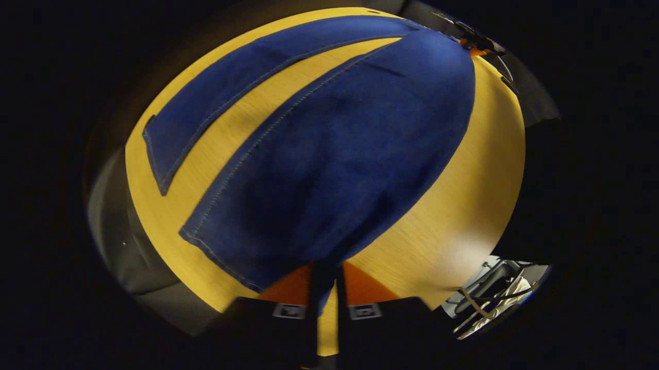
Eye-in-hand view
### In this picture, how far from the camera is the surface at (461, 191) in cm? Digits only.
13.8

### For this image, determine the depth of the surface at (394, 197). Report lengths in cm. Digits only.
14.0

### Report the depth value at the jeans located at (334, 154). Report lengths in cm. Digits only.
14.1

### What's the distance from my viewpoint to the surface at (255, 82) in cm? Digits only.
14.5

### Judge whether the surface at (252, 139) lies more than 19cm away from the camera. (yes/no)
No

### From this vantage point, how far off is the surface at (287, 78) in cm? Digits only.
14.9

